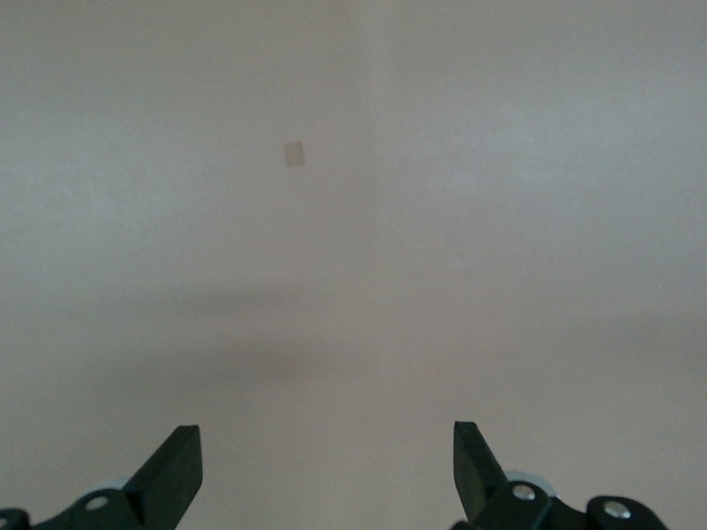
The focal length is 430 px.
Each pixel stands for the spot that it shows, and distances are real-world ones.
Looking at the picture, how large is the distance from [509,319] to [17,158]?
2.151 ft

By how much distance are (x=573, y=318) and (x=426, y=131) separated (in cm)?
30.3

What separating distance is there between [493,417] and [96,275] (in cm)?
55.5

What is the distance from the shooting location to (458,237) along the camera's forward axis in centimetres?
53.7

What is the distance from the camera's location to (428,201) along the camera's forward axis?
0.531 meters

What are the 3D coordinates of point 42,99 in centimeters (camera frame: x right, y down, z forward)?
(-38.6, -20.9, 52.1)

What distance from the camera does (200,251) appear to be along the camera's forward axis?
1.789 ft

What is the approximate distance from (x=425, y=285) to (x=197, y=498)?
0.437 metres

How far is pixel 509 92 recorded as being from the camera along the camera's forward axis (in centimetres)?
51.1

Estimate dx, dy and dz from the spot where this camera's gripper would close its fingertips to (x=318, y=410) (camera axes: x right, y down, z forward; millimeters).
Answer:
(-41, 126, 410)

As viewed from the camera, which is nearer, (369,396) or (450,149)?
(450,149)

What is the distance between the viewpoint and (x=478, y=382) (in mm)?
565

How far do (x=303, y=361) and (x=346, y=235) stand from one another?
17.6 cm

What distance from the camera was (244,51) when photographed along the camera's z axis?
50.9cm

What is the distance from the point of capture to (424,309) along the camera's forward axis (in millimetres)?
552

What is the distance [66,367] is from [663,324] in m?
0.789

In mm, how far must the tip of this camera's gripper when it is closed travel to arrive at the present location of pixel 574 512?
88

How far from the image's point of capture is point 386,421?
22.65 inches

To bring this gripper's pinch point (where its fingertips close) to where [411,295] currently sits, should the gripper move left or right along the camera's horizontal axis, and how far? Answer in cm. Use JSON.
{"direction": "right", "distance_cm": 8.0}

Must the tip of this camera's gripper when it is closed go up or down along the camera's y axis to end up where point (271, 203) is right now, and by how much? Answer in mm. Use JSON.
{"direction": "up", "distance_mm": 145}

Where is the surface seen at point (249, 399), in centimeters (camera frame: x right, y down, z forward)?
(-14.5, 17.4, 57.4)

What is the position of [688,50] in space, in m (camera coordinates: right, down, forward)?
(0.390, -0.258, 0.501)

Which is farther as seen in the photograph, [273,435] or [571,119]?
[273,435]

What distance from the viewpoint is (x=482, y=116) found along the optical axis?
515mm
